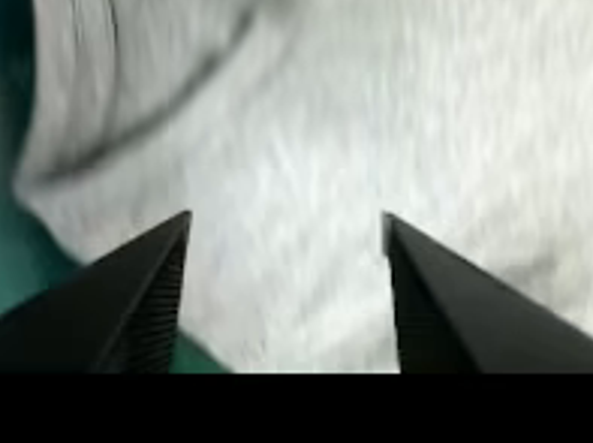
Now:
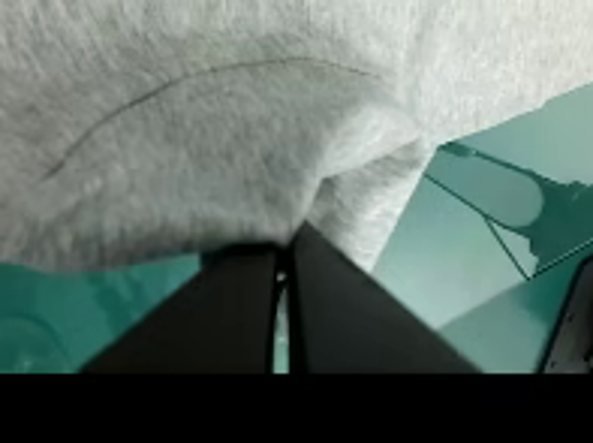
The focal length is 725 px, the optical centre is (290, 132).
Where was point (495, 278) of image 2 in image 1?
out of view
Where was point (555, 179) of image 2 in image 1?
out of view
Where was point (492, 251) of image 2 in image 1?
out of view
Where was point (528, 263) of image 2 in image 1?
out of view
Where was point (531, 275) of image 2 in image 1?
out of view
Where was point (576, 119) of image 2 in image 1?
out of view
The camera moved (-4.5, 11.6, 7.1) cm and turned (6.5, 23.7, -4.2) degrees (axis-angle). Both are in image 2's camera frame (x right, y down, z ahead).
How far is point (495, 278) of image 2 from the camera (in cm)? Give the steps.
Match in image 1: out of view, so can't triangulate
Depth ≈ 47.0 cm
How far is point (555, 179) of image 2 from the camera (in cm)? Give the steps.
Match in image 1: out of view, so can't triangulate
Depth ≈ 47.2 cm
